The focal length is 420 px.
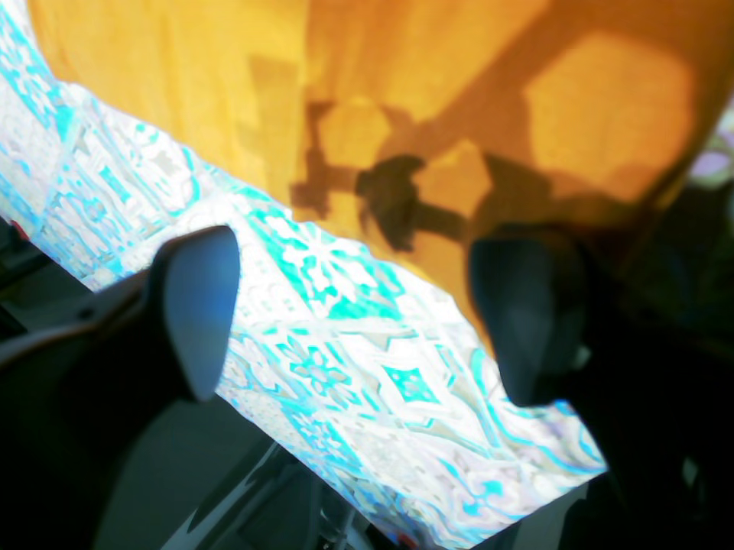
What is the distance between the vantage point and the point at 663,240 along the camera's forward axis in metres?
0.101

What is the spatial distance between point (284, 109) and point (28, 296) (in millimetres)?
2842

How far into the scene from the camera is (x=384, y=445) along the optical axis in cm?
30.2

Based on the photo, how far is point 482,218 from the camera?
0.130 m

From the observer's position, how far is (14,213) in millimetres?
637

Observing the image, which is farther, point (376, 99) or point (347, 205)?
point (347, 205)

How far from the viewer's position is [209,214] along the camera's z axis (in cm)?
24.7

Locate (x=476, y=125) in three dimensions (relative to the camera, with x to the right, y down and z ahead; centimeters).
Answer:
(3.0, -4.1, 11.3)

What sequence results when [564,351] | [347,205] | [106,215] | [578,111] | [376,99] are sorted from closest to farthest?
1. [564,351]
2. [578,111]
3. [376,99]
4. [347,205]
5. [106,215]

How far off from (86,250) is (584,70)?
539mm

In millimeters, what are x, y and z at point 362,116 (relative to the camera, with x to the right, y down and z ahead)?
(-2, -51, 135)

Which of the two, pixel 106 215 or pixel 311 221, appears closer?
pixel 311 221

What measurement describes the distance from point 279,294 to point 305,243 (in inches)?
2.50

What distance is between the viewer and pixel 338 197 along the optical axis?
0.168 metres

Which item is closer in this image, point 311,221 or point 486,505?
point 311,221

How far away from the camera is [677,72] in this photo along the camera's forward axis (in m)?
0.080

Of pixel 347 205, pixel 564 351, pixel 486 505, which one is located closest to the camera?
pixel 564 351

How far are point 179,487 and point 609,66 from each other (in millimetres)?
2264

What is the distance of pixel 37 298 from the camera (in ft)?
7.614

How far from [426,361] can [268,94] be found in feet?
0.445

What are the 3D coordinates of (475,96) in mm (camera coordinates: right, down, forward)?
(28, -47, 108)

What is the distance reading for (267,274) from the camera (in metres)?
0.250

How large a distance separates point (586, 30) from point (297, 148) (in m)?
0.108
